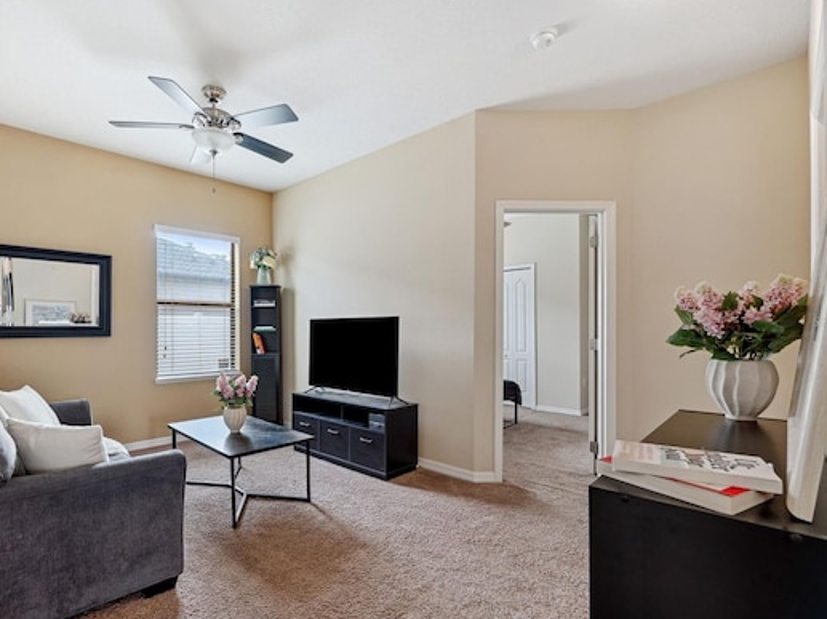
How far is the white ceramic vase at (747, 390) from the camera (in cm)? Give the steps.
Edge pixels: (706, 382), (779, 382)
Physical span ~ 25.3 cm
Span in pixels = 779 - 706 = 73 px
Focal length ~ 450 px
Distance = focal length * physical span / span in pixels = 450 * 25.3 / 73 = 156.0 cm
